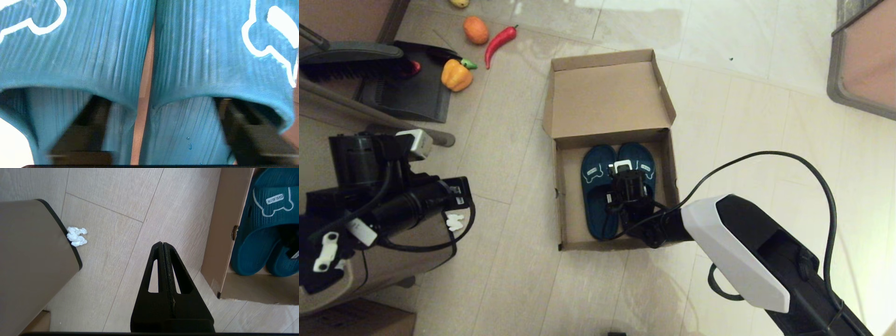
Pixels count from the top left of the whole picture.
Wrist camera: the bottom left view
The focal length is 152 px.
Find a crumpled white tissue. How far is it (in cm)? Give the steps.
Pixel: (76, 236)
Opposite edges: (76, 247), (77, 227)
Apparent size = √((77 − 76)² + (247 − 227)²) = 20 px
True size ≈ 5.2 cm
Depth = focal length × true size / apparent size = 152 × 5.2 / 20 = 39.5 cm
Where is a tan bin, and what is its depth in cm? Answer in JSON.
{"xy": [35, 261], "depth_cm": 29.2}
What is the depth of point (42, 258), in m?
0.309
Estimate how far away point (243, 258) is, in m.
0.399
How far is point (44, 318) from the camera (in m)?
0.487
